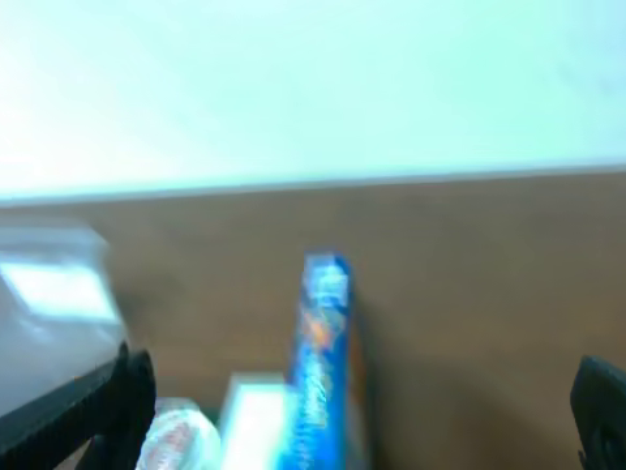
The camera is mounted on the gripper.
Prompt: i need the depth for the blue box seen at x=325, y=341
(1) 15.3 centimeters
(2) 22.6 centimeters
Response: (2)

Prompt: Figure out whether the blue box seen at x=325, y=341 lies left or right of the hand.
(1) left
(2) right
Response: (1)

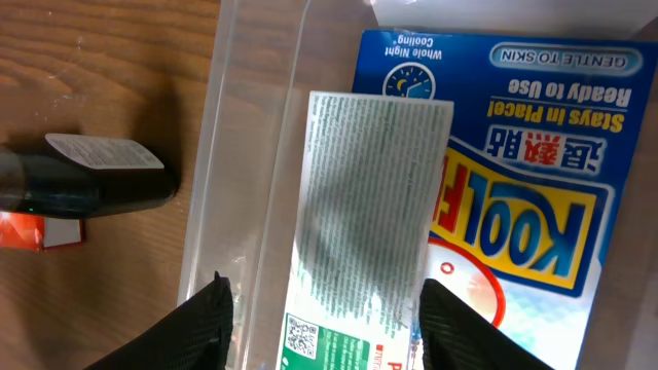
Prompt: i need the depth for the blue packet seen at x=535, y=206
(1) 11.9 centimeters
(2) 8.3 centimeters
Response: (1)

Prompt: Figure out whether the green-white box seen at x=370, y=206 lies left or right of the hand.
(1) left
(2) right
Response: (2)

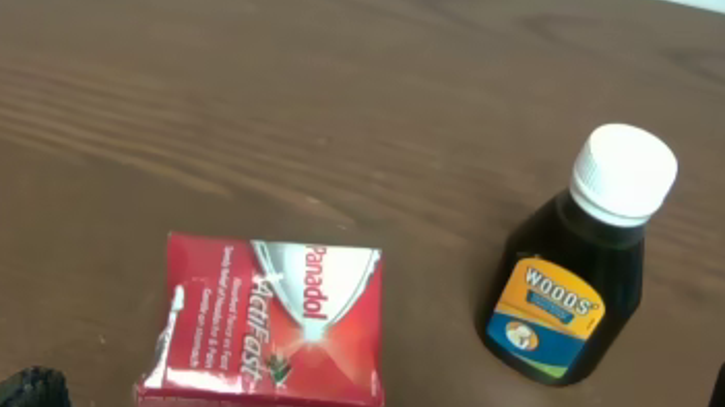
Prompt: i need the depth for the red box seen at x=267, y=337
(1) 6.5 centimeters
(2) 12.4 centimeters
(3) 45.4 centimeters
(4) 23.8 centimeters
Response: (4)

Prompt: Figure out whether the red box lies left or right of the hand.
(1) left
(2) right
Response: (1)

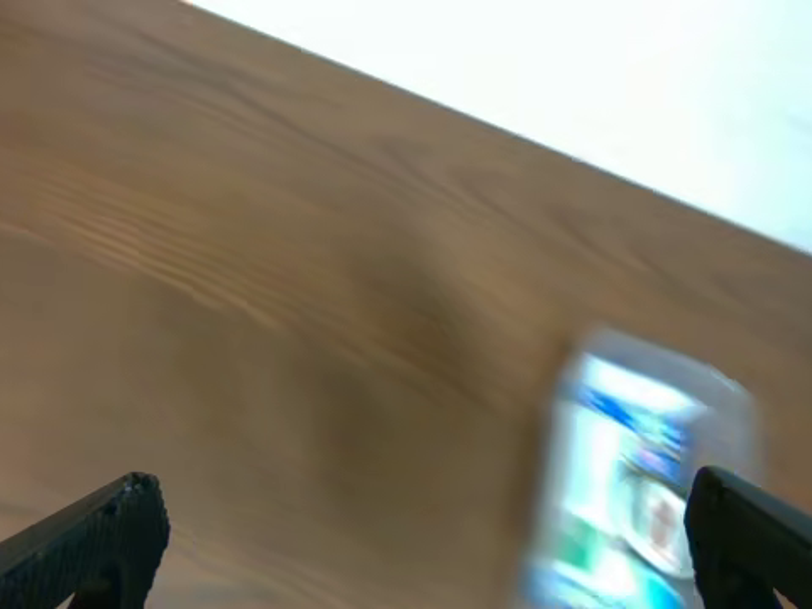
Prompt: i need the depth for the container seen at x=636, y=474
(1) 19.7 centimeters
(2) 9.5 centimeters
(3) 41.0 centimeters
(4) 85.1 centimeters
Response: (3)

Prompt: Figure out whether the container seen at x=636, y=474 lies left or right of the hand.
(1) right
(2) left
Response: (1)

